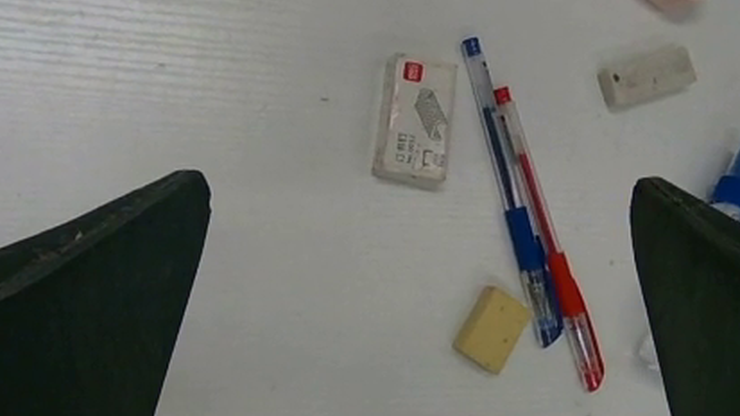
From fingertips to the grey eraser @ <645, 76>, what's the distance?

24.6 cm

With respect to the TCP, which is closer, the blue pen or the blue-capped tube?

the blue pen

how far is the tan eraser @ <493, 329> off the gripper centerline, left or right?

right 2.9 cm

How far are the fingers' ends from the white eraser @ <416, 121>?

16.2 cm

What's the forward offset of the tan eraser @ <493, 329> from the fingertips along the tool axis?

4.0 cm

